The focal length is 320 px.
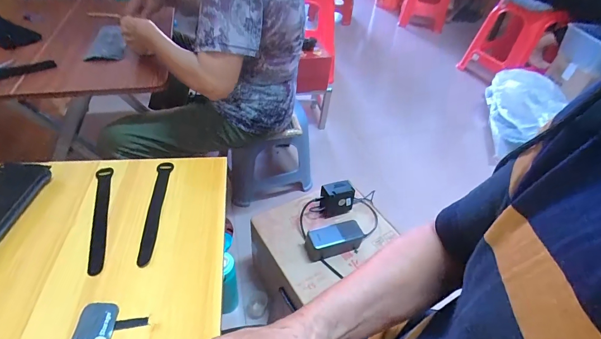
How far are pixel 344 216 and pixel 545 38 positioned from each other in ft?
5.503

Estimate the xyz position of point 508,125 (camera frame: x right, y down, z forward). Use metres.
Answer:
(0.933, -0.197, 1.456)

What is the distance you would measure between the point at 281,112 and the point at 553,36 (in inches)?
67.38

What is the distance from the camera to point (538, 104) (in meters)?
1.412

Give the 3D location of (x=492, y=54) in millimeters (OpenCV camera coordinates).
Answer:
(1256, -749, 2120)

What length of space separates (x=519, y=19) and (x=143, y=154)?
223.2cm

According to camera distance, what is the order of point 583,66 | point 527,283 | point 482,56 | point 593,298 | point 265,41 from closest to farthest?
1. point 593,298
2. point 527,283
3. point 265,41
4. point 583,66
5. point 482,56

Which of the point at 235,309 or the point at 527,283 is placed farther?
the point at 235,309

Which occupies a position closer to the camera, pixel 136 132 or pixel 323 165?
pixel 136 132

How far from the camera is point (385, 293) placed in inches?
12.69

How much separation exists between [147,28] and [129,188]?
0.374 meters

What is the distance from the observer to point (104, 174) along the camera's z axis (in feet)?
1.751

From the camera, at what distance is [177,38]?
106.7cm

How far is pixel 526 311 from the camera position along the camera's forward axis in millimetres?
201

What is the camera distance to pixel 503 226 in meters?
0.245

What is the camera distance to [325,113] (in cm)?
146.4

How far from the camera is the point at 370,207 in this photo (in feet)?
2.895

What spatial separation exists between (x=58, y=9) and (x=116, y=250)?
0.805 metres

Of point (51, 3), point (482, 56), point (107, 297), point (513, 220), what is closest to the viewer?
point (513, 220)

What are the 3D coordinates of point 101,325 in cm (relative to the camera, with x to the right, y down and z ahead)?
(-22.5, 17.6, 36.7)

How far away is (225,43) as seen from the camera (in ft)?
1.991

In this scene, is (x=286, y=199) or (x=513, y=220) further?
(x=286, y=199)

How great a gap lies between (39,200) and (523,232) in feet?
1.991
